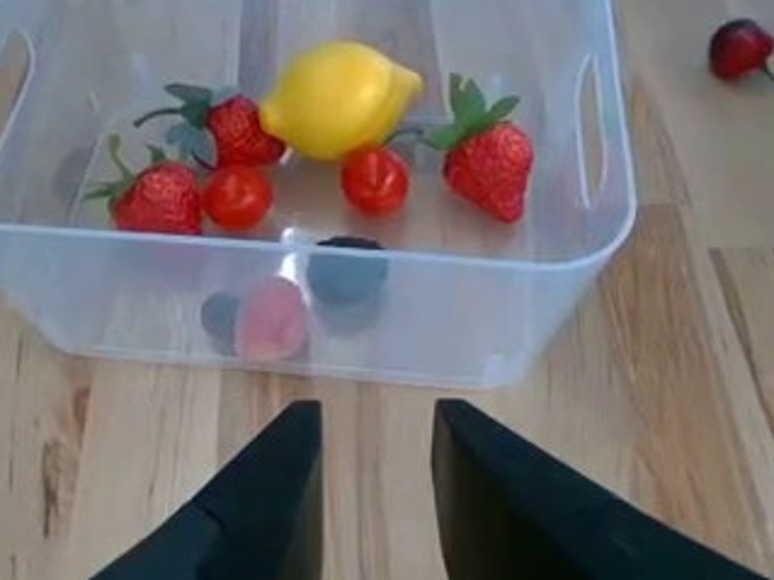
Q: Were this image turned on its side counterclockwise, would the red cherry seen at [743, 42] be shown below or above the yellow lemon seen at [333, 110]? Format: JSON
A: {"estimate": "above"}
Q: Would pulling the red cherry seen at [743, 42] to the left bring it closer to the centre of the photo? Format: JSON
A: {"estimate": "yes"}
